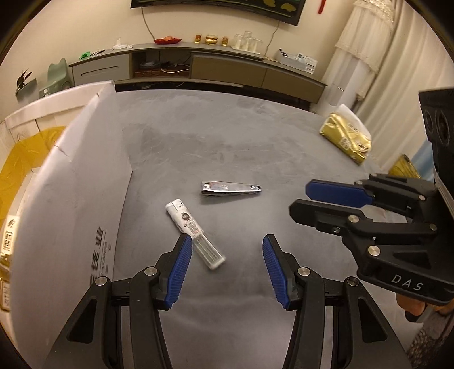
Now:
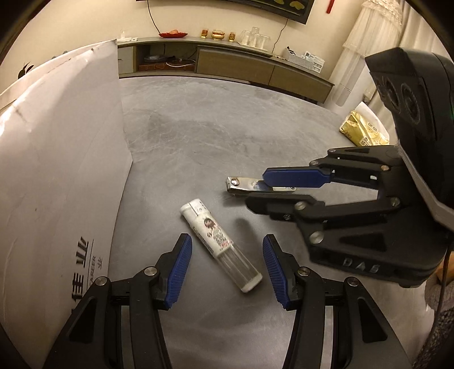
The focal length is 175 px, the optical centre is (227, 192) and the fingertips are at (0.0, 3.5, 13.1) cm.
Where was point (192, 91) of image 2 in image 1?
[179, 105]
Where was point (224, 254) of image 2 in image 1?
[196, 241]
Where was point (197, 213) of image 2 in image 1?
[177, 209]
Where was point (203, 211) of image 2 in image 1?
[182, 207]
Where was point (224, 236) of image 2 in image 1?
[196, 226]
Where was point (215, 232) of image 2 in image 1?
[190, 223]
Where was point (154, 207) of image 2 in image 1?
[146, 205]
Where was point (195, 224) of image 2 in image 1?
[175, 217]
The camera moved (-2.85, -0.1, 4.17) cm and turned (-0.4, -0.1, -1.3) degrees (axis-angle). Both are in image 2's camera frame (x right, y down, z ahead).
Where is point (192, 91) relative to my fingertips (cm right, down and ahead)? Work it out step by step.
In image 1: (179, 105)
Lens distortion: too large to triangulate
Depth ~ 27.4 cm
Right of the camera ~ -6.3 cm
Down from the camera ~ -18.3 cm
From the fingertips = (right, down, depth) - fingertips = (-6.3, -18.3, 27.4) - (0.0, 3.5, 13.1) = (-6.3, -21.8, 14.3) cm
Is that point where the fingertips would close? no
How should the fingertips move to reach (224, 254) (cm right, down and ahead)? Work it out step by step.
In image 1: (196, 241)
Lens distortion: small
With the camera's turn undone = (196, 241) rotated by (0.4, 0.1, 1.3) degrees = (195, 239)
Parallax in x = 195 - 224 = -29 px
Pixels from centre = 195 - 227 = -32 px
Depth = (focal length * move right - pixels from centre * move ahead) / parallax = (175 * (-2.85) - (-32) * 4.17) / (-29) = (-498.75 - (-133.44)) / (-29) = -365.31 / (-29) = 12.6 cm
Right of the camera ~ -0.2 cm
Down from the camera ~ 4.7 cm
From the fingertips = (right, down, depth) - fingertips = (-0.2, 4.7, 12.6) - (0.0, 3.5, 13.1) = (-0.2, 1.2, -0.5) cm
Is that point where the fingertips would close? maybe
